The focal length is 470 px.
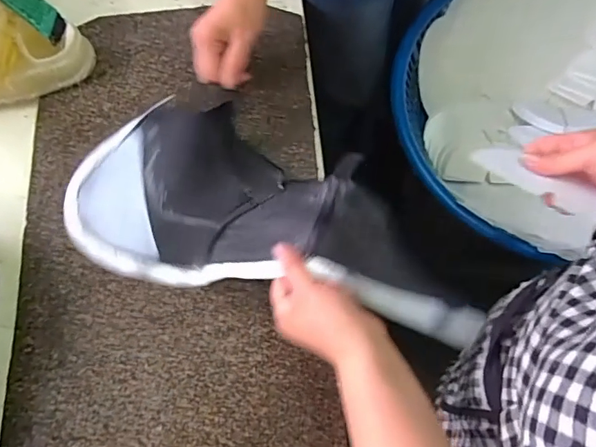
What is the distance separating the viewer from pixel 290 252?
43.9 cm

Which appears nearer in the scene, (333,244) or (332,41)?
(333,244)

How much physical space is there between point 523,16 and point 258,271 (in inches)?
28.85

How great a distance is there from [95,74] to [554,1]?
2.586ft

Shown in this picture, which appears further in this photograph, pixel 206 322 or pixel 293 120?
pixel 293 120

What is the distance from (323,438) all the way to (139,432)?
181 millimetres

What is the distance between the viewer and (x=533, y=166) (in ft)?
1.476

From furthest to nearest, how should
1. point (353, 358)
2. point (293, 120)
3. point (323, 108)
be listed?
point (323, 108), point (293, 120), point (353, 358)

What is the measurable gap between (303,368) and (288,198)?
180mm

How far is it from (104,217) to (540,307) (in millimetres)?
431

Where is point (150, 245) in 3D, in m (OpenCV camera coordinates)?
(-0.164, 0.025, 0.514)

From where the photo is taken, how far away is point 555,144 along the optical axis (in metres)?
0.462

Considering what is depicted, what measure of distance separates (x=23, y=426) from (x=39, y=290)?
13.8 centimetres

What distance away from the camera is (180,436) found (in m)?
0.455

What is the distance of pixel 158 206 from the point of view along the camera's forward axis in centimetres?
53.5

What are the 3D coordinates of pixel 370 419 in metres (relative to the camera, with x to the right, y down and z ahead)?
(0.053, 0.145, 0.352)

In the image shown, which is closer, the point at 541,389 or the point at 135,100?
the point at 541,389

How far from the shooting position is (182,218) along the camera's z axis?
1.699 feet

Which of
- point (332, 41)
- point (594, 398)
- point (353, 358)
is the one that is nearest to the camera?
point (594, 398)

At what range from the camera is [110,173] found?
534mm

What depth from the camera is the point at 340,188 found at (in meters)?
0.502

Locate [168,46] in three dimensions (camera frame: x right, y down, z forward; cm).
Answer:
(-17.2, -23.4, 61.5)

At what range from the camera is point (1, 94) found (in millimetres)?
570
